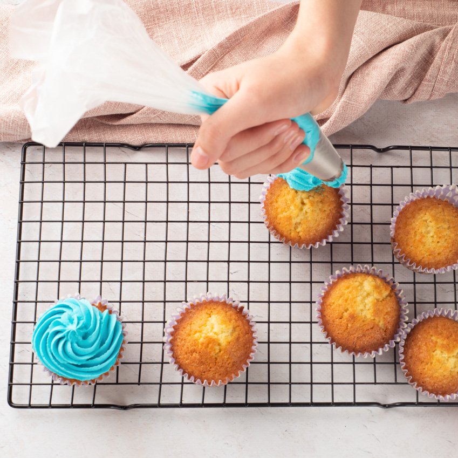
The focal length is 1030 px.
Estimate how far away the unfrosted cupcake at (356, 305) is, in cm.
78.6
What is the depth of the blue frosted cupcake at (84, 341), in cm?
76.7
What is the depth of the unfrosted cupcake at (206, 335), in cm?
77.8
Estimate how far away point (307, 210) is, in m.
0.798
